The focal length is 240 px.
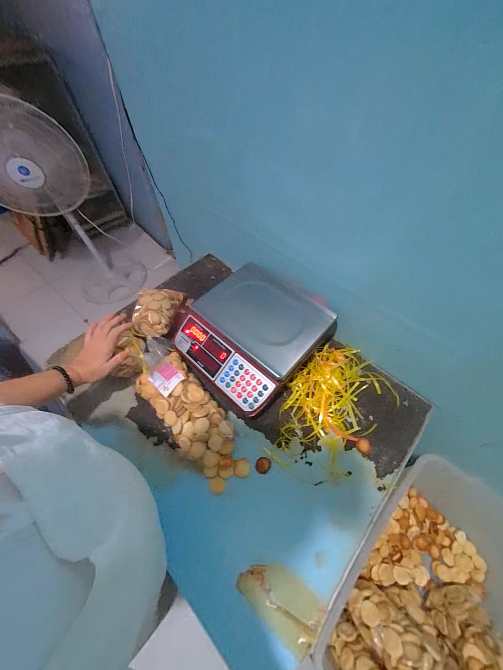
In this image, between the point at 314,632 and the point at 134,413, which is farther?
the point at 134,413

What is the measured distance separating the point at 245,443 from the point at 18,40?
7.027ft

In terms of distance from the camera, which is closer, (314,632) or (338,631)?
(314,632)

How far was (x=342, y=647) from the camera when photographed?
17.29 inches

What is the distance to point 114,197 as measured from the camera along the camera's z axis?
88.28 inches

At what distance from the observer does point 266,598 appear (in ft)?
1.311

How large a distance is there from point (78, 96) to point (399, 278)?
1.603 m

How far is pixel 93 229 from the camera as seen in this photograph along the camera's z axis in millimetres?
1942

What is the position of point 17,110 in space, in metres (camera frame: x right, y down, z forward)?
(-1.022, -0.982, 1.065)

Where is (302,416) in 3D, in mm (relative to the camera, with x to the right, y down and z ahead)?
(117, 188, 559)

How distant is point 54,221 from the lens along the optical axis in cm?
203.8

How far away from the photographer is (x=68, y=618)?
0.554 ft

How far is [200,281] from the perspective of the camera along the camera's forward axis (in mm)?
824

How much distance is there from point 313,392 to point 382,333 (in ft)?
0.772

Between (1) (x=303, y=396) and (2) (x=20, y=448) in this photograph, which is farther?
(1) (x=303, y=396)

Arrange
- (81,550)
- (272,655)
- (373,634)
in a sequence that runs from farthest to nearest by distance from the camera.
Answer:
(373,634) > (272,655) > (81,550)

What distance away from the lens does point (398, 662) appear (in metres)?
0.405

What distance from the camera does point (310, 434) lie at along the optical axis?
21.27 inches

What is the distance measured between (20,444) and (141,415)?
368 mm

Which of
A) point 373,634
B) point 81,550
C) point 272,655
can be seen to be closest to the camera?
point 81,550

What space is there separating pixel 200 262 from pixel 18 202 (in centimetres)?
133.1

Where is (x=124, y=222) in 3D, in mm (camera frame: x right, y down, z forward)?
(-1233, -1098, 2367)

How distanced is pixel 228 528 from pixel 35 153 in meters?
1.795
